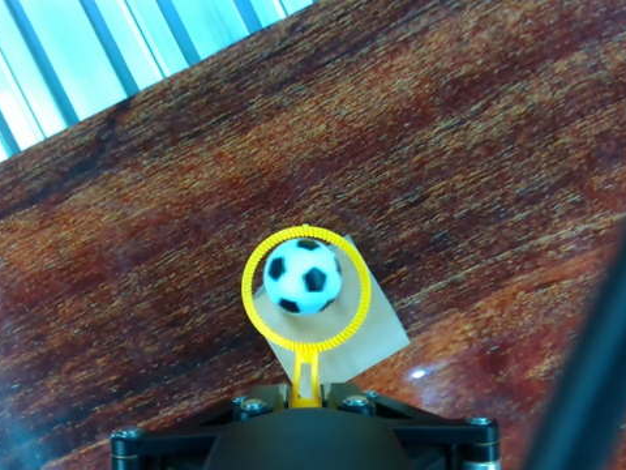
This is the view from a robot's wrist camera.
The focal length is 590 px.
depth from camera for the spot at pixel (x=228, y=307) about 35.1 cm
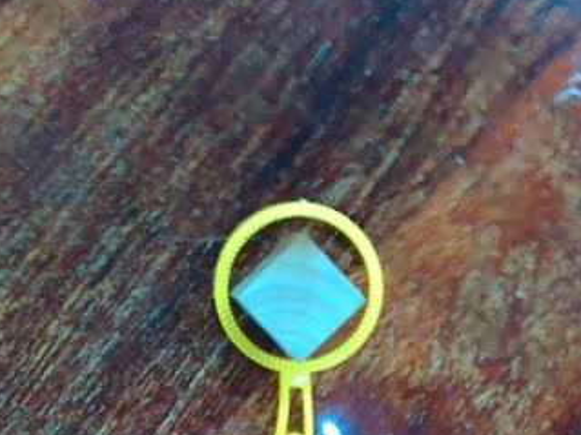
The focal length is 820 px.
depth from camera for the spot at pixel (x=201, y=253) about 28.8 cm
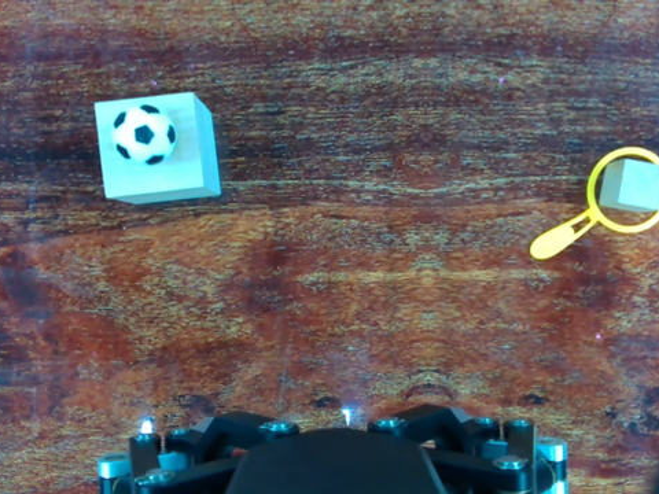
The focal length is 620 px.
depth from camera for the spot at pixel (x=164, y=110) about 38.3 cm
